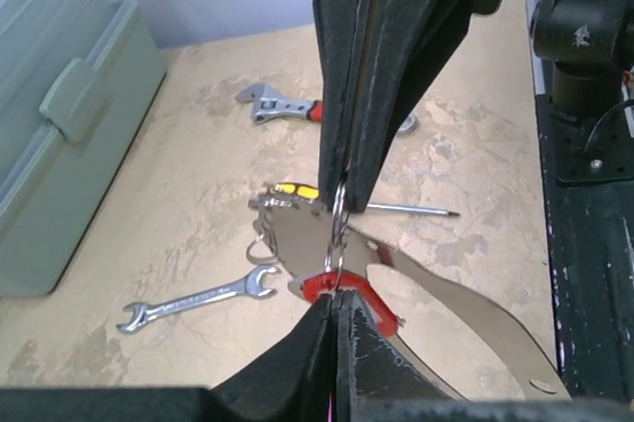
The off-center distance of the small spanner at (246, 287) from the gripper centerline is 10.8 centimeters to the left.
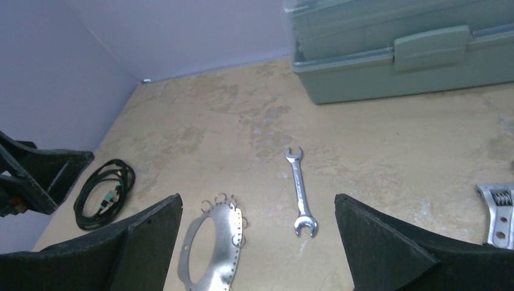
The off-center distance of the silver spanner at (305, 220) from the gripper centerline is 7.1 centimeters to the right.
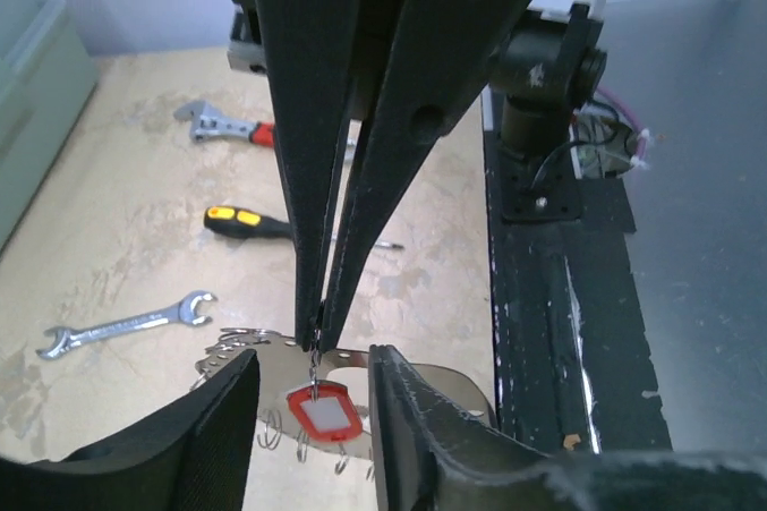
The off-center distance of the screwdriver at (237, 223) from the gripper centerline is 9.7 centimeters to the left.
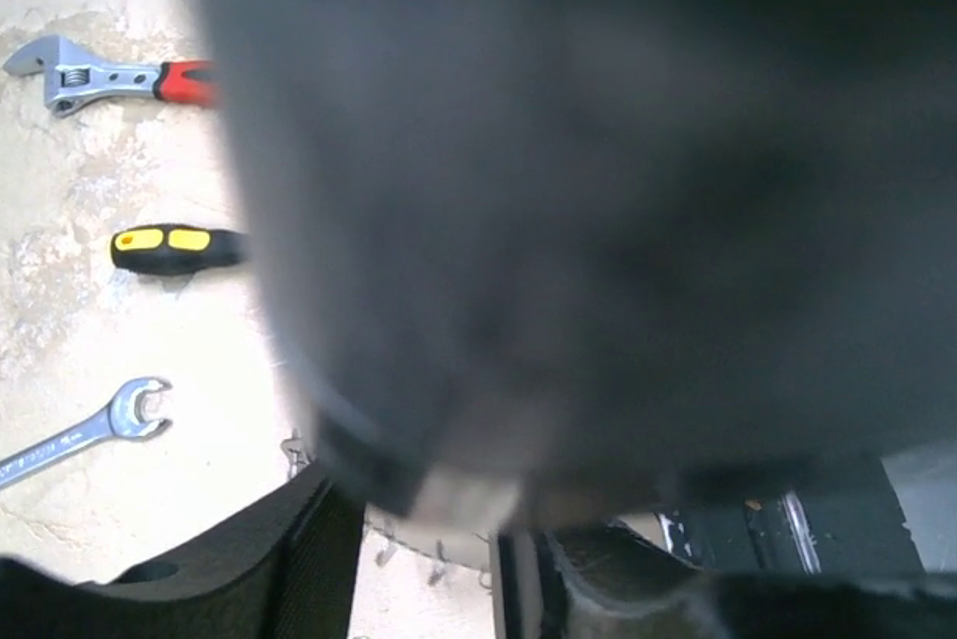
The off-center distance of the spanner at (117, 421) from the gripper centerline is 18.7 centimeters to the left.
